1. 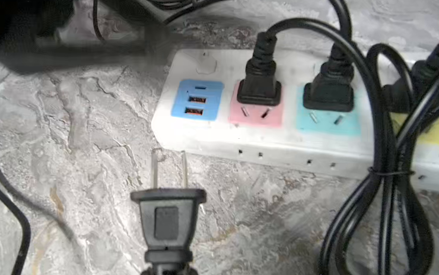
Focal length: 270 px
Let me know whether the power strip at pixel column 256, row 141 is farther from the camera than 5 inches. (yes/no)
yes
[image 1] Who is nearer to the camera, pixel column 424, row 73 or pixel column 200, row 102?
pixel column 424, row 73
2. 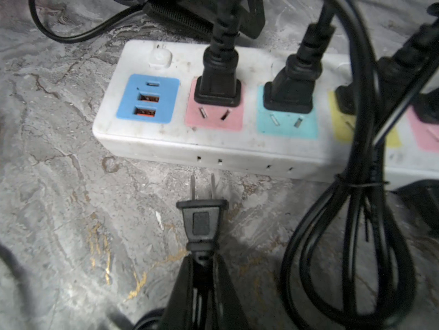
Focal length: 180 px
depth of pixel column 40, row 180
4.7 inches
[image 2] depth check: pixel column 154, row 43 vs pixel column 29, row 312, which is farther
pixel column 154, row 43
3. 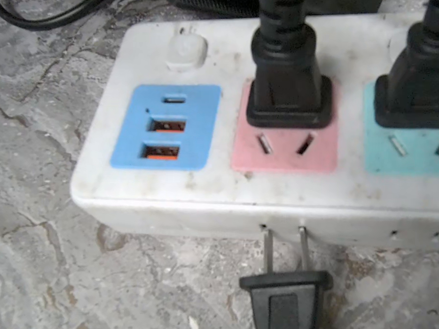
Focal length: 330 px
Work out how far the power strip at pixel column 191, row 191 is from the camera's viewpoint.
4.3 inches
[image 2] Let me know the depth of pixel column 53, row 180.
4.7 inches
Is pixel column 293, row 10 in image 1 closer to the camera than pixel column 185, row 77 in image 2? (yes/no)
no
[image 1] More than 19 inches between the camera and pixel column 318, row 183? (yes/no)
no
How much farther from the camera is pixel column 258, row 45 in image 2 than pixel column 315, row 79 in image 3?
3.0 inches
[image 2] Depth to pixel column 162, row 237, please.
4.4 inches
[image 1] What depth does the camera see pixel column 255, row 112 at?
7.4 inches
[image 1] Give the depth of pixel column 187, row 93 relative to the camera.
7.9 inches
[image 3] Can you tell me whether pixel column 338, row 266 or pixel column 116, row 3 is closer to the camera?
pixel column 338, row 266
